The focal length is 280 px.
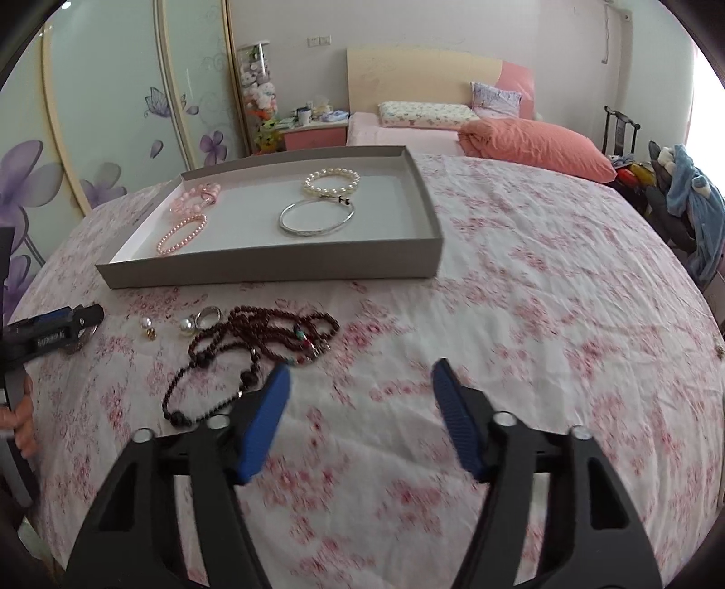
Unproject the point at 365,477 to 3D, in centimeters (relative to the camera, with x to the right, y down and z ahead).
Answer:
(0.2, 8.6, 11.1)

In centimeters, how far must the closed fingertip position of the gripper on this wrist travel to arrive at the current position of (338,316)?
5.6

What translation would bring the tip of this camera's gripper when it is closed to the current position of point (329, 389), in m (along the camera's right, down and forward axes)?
(-0.018, 0.015, 0.015)

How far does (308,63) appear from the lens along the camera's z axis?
153.7cm

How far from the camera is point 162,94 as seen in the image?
885 millimetres

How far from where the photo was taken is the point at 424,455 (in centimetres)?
11.7

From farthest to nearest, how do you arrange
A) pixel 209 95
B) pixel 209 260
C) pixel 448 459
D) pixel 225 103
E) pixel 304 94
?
pixel 304 94 → pixel 225 103 → pixel 209 95 → pixel 209 260 → pixel 448 459

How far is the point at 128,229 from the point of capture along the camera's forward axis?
233 mm

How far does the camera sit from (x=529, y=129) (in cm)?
88.4

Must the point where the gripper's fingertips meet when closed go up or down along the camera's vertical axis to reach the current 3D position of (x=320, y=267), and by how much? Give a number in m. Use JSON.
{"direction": "up", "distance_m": 0.054}

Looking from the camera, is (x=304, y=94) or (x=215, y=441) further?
(x=304, y=94)

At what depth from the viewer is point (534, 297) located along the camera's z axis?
0.589ft

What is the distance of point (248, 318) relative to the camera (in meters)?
0.177

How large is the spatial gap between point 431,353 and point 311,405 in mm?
73

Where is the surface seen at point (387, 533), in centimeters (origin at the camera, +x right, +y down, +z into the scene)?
(1.1, 10.7, 9.1)

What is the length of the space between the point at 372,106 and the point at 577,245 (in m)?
2.040

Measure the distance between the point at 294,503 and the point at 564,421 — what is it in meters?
0.150

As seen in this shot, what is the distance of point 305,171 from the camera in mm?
328

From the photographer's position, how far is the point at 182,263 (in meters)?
0.183

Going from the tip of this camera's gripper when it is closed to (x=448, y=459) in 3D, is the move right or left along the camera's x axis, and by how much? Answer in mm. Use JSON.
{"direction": "right", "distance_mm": 41}

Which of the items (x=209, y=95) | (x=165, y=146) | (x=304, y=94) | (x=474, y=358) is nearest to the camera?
(x=474, y=358)

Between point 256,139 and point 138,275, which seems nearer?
point 138,275

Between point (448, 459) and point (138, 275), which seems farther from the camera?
point (138, 275)

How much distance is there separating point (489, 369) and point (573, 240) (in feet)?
0.653

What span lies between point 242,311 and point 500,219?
0.817 feet

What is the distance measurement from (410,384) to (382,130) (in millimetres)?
1660

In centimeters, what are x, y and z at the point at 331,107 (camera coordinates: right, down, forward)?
(-23.4, -141.1, 176.9)
